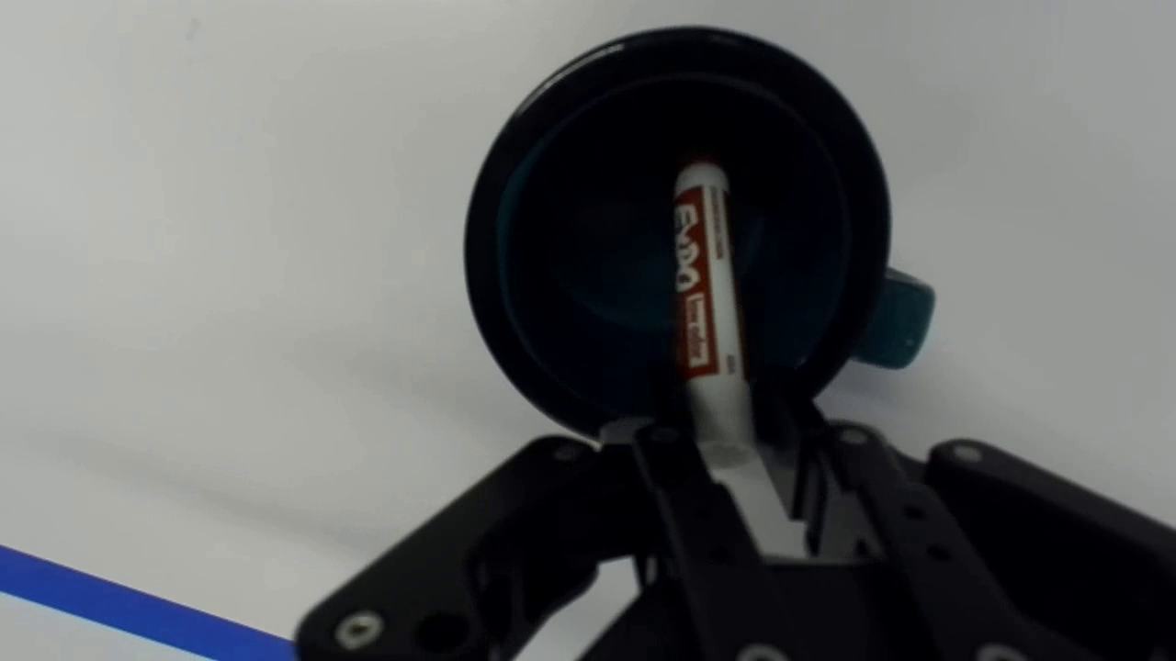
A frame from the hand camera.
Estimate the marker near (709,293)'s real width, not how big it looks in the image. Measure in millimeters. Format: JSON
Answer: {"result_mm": 15}
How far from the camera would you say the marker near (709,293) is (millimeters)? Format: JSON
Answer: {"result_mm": 172}
